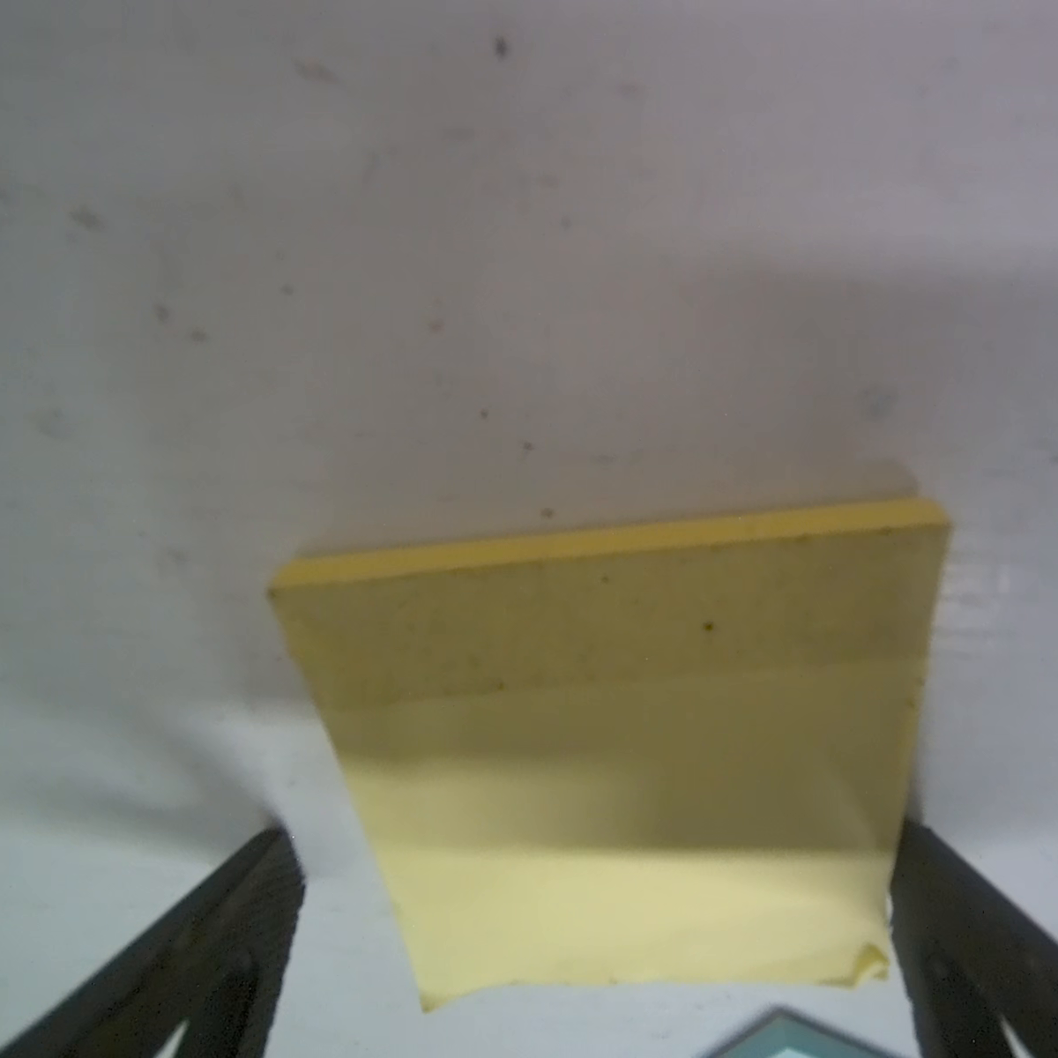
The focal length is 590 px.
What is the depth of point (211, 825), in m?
0.080
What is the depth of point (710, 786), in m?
0.075
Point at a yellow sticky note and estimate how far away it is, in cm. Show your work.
Position in the image: (618, 714)
Endpoints: (352, 793), (914, 737)
Apparent span = √((914 - 352)² + (793 - 737)²) = 565 px
Actual span ≈ 7.0 cm
Depth = focal length × actual span / apparent span = 590 × 7.0 / 565 = 7.3 cm
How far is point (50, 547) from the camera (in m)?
0.063
